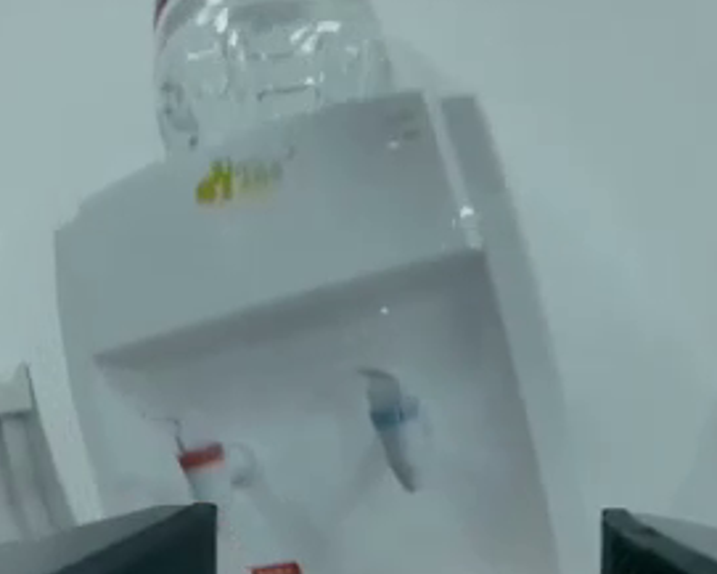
Operator: How do the point at column 305, row 93 and the point at column 387, row 223 compare, which is closer to the camera?
Robot: point at column 387, row 223
Operator: So how far away from us is the point at column 443, row 567 in this picture in centimetres? Leave out the unit.
Robot: 21.7
Operator: Is the point at column 207, row 157 more than 40 cm from where the picture was taken?
Robot: no
Operator: Checking: how far is the point at column 318, row 387 from my camera right now in centimetres? Leave out the unit.
Robot: 24.2
Operator: I want to know how far the point at column 54, row 503 is from the point at column 165, row 488. In centimetres, please. Leave out the unit.
Robot: 57.3
Operator: The point at column 165, row 488 — depth in centimetres? Leave out the unit.
Robot: 23.9
